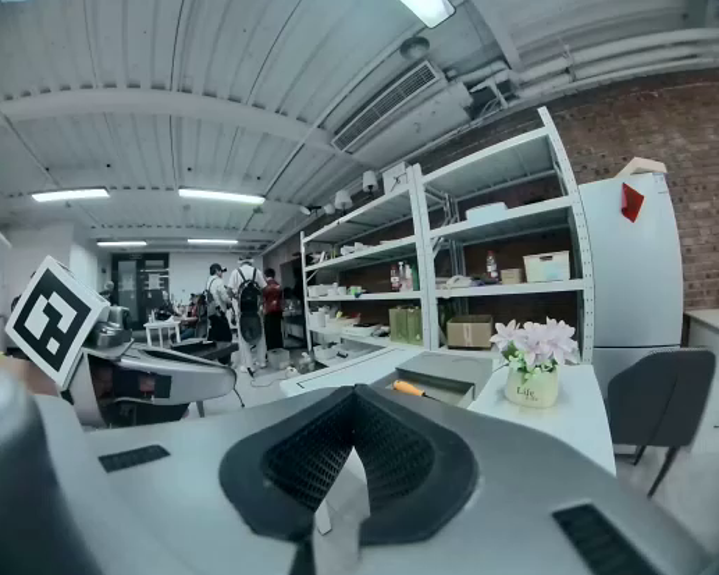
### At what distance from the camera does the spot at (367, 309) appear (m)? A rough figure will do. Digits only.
2.9

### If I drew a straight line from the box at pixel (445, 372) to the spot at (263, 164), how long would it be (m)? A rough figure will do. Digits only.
3.2

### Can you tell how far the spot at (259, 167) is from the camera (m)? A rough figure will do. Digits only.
2.6

